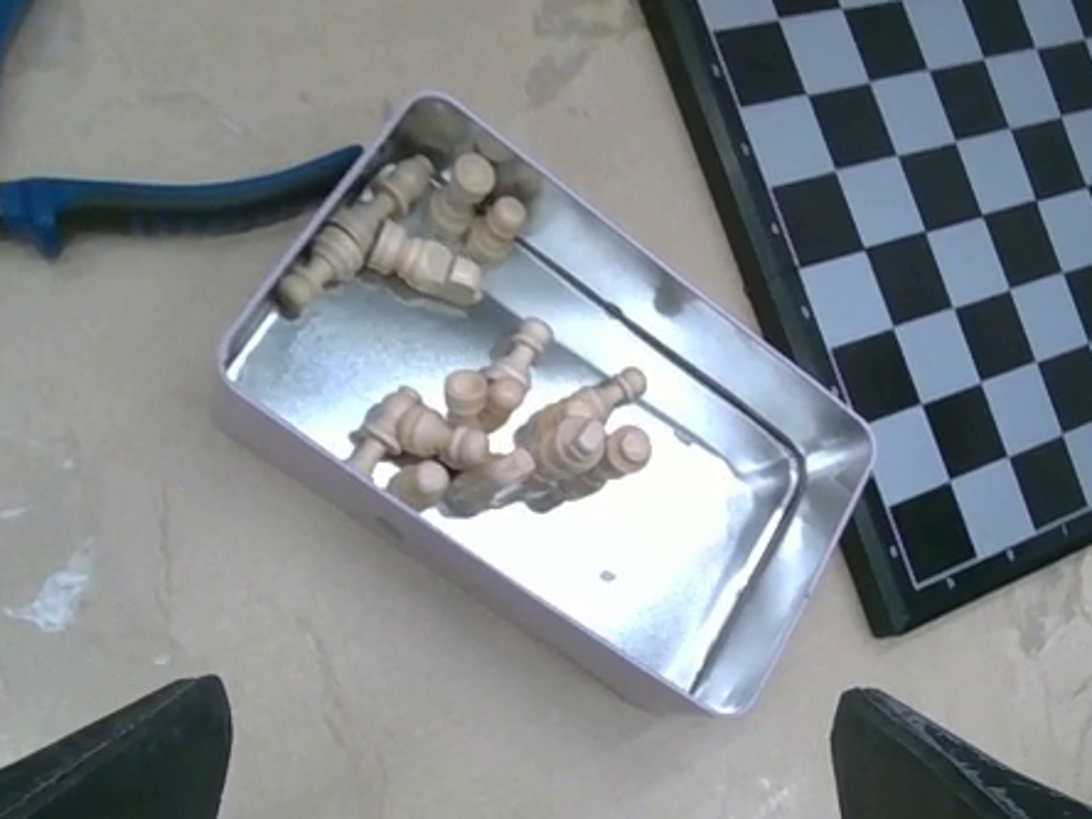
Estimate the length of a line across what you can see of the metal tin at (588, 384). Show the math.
Physical size ≈ 12.2 cm
Endpoints: (446, 574), (672, 273)
Apparent size = √((672 - 446)² + (574 - 273)²) = 376 px
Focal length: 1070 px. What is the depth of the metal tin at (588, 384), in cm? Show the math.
Distance from the camera = focal length · physical size / apparent size = 1070 · 12.2 / 376 = 34.7 cm
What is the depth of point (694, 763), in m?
0.38
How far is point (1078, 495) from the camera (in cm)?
43.5
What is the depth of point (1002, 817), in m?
0.09
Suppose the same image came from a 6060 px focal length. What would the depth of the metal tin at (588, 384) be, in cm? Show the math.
Distance from the camera = focal length · physical size / apparent size = 6060 · 12.2 / 376 = 196.6 cm
